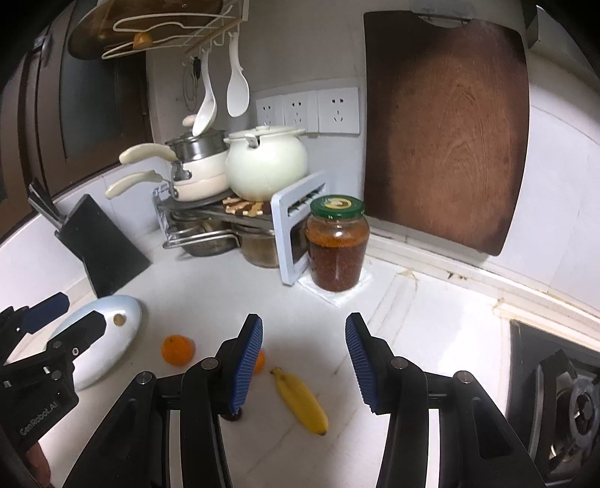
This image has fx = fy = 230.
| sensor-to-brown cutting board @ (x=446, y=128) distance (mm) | 251 |
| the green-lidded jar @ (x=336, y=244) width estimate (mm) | 90 |
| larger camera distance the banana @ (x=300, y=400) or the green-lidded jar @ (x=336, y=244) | green-lidded jar |
